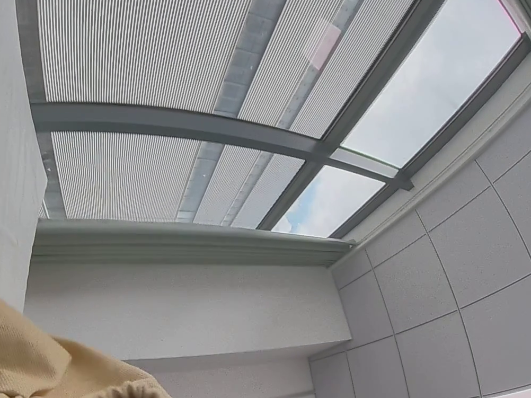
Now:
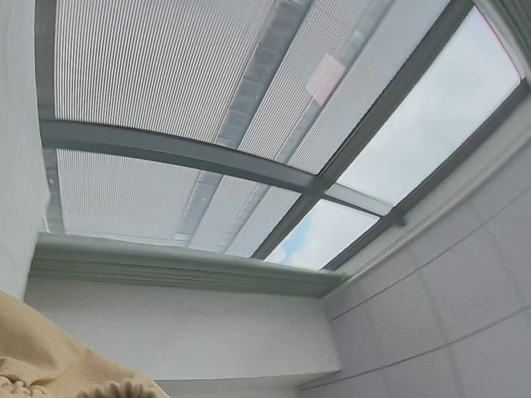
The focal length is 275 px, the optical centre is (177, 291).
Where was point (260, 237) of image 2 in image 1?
[265, 207]
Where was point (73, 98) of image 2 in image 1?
[63, 80]
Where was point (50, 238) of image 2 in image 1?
[51, 223]
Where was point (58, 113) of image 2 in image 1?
[49, 96]
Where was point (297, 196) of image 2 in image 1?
[300, 163]
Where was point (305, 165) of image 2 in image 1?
[307, 130]
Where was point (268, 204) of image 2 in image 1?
[271, 174]
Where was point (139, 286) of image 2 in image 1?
[144, 265]
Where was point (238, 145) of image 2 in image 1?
[237, 114]
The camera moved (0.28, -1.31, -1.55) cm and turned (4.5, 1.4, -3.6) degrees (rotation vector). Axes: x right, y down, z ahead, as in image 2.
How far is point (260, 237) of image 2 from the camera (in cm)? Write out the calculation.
Same point in image 1: (265, 207)
Lens distortion: small
Without the rotation = (265, 207) rotated by (-4.5, -1.4, 3.6) degrees = (260, 236)
Disparity in y = 236 - 237 = -1 px, too small to triangulate
Estimated depth ≈ 203.7 cm
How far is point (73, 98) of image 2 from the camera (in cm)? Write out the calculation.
Same point in image 1: (63, 80)
Lens distortion: too large to triangulate
Estimated depth ≈ 107.3 cm
